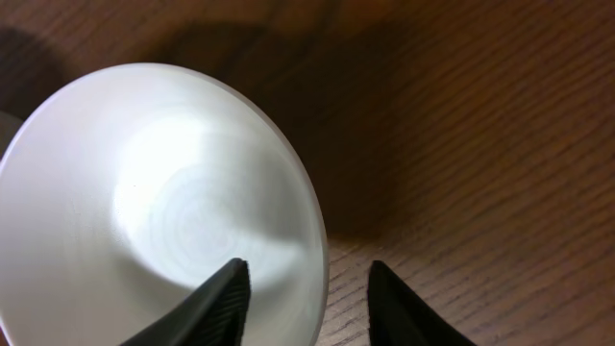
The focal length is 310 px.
| the white bowl near (164, 211) forward distance from tips along the gripper's pointing direction | 0.052 metres. |
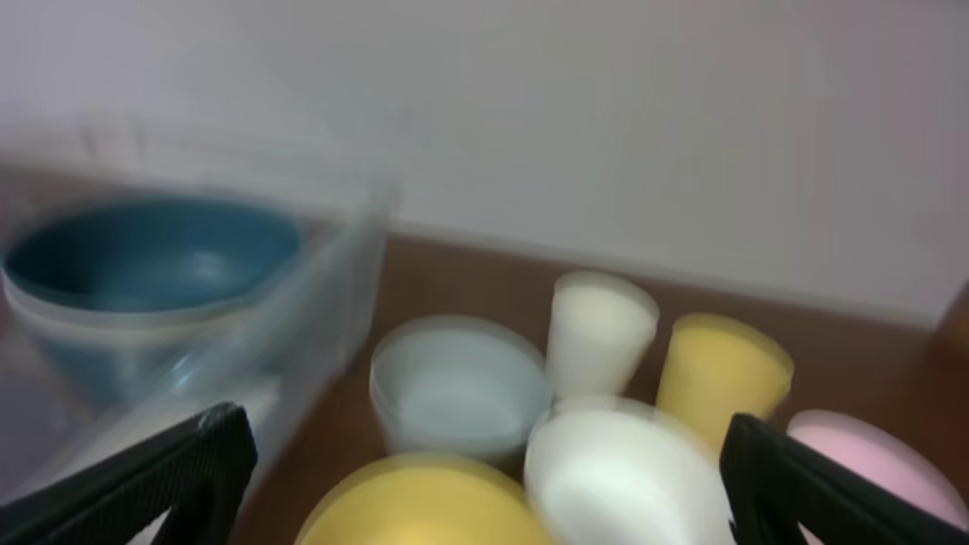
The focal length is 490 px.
| the blue bowl near (152, 259) forward distance from tips along the gripper's pointing direction | 0.269 metres. |
